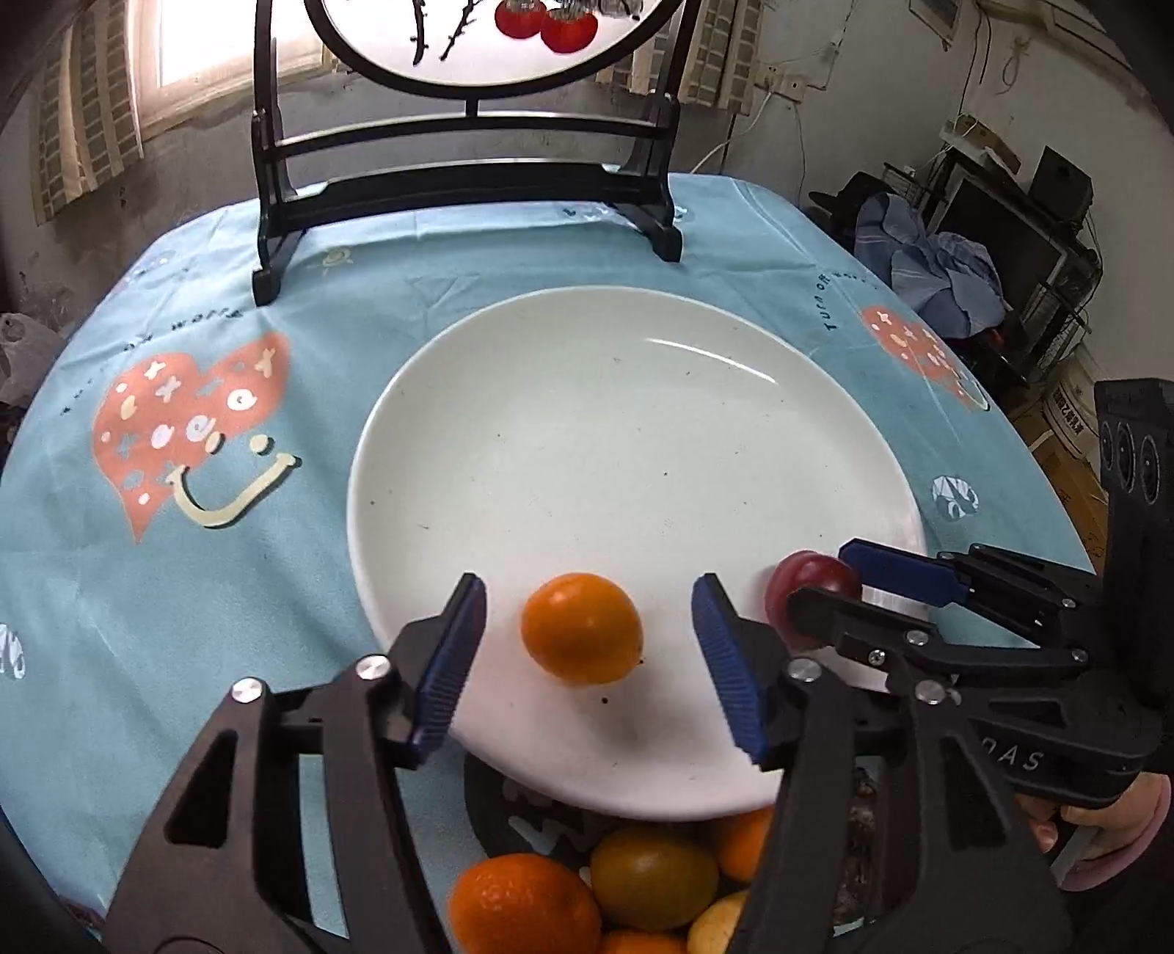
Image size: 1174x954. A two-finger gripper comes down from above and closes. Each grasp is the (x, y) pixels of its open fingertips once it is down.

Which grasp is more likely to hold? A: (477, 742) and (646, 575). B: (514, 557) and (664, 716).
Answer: B

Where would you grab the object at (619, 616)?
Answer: [[495, 605], [656, 677]]

